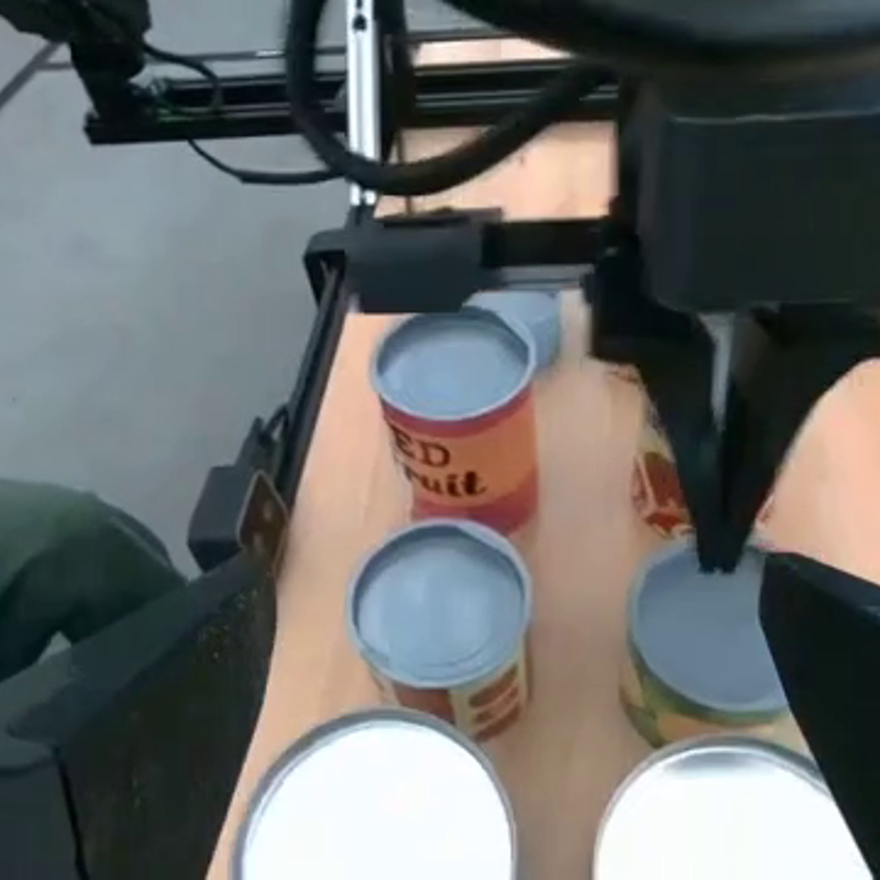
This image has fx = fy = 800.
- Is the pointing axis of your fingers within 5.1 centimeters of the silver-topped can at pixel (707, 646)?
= No
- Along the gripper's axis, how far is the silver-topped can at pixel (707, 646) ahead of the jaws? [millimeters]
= 125
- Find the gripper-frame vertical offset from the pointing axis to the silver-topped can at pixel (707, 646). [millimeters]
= 96 down
